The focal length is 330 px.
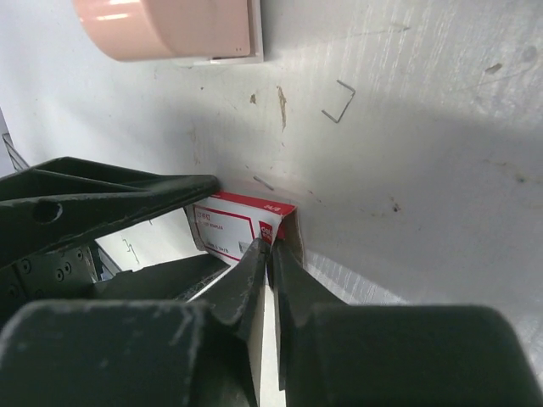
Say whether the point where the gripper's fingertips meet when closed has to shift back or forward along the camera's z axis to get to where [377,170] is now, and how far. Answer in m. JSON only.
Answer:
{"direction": "back", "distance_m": 0.040}

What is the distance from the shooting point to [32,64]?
1.111ft

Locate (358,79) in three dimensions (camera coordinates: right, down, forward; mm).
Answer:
(27, -40, 103)

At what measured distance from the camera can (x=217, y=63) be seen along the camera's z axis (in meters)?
0.138

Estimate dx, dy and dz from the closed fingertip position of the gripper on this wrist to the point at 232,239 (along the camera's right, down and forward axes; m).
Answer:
(-0.019, -0.001, 0.016)

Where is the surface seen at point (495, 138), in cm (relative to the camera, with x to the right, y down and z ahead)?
(5.7, -1.7, 8.3)

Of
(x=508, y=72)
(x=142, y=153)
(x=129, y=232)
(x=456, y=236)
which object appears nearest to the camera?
(x=508, y=72)

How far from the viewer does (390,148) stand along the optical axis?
10.4 centimetres

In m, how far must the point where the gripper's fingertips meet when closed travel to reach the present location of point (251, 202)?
0.021

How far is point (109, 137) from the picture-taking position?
0.262 metres

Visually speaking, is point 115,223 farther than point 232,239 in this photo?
No

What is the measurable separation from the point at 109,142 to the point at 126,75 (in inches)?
2.96

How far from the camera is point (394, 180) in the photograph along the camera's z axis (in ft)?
0.349

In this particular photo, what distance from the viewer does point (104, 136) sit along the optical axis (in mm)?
267

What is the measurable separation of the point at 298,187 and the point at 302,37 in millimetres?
56

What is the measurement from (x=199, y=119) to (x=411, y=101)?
108 millimetres

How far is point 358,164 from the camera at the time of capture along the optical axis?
114 millimetres

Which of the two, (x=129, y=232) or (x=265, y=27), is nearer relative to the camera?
(x=265, y=27)

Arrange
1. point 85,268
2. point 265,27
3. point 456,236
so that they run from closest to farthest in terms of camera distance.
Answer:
1. point 456,236
2. point 265,27
3. point 85,268

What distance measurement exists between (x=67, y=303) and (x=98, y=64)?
24.6cm

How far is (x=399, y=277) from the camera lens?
118 mm

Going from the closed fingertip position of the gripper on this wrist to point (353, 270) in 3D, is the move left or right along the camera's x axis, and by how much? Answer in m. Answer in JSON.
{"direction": "right", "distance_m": 0.034}

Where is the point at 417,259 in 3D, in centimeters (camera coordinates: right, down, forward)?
(4.8, 1.8, 11.0)

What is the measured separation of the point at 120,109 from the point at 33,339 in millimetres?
229

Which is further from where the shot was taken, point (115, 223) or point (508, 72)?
point (115, 223)

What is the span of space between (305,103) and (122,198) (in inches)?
3.17

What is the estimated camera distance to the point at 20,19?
0.317m
